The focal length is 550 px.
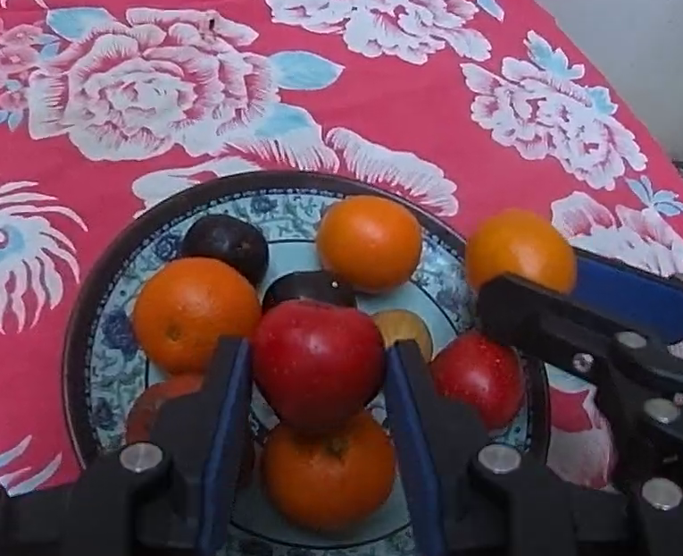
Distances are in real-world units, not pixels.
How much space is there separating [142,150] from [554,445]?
0.19 meters

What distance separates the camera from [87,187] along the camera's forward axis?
18.2 cm

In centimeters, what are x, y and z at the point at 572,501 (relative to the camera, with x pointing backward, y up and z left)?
(-7.4, -3.5, -3.5)

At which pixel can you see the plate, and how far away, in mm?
(86, 389), 134 mm

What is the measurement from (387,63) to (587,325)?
19.9 centimetres

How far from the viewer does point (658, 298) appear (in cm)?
14.6

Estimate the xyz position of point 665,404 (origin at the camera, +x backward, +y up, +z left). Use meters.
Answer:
(-0.093, -0.027, -0.064)

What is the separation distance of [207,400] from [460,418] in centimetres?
4.4

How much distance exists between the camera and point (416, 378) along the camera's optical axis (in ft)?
0.34

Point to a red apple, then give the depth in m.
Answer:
(318,362), 0.112 m

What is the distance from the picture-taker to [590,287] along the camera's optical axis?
0.529 ft

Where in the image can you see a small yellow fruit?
(407, 326)

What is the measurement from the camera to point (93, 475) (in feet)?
0.23

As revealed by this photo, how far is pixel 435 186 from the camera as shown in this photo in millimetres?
233

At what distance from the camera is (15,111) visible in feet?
0.62

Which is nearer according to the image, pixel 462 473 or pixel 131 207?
pixel 462 473

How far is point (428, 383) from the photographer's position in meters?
0.10

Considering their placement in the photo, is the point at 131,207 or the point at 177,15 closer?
the point at 131,207

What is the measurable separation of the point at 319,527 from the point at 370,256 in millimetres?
81

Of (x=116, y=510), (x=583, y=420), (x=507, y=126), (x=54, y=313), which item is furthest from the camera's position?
(x=507, y=126)
